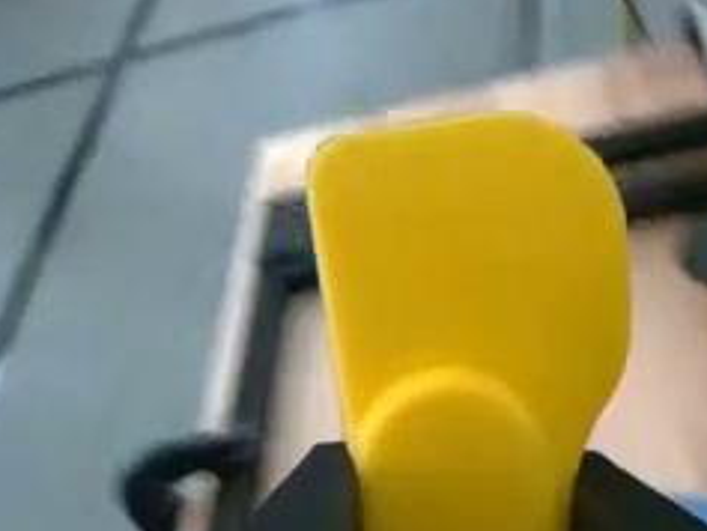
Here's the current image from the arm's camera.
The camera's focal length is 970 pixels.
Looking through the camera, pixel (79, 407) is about 1.95 m away.
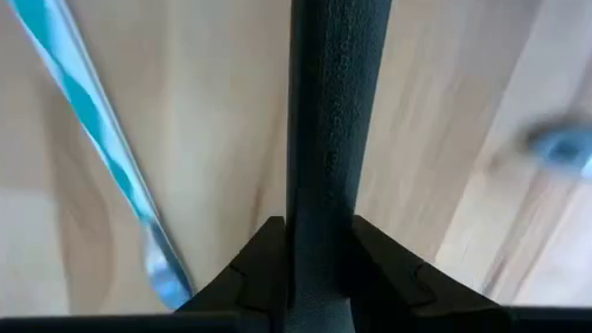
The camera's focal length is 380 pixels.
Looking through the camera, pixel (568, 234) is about 0.20 m away.
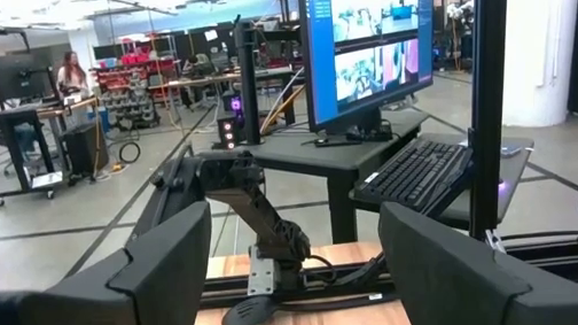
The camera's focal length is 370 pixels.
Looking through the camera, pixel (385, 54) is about 1.15 m away.
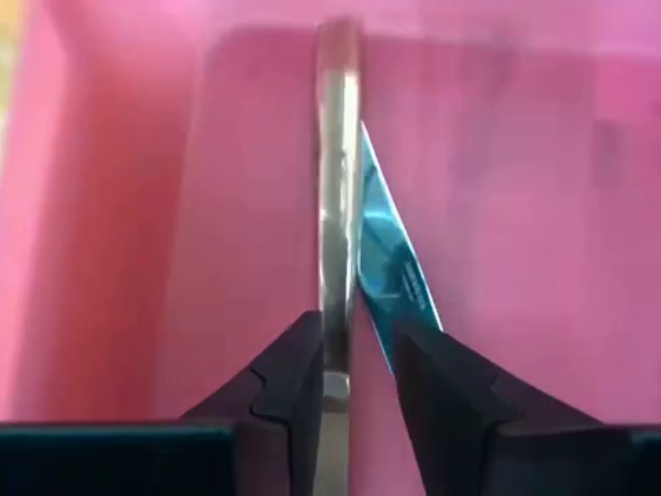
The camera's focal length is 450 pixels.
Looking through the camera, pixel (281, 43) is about 0.15 m away.
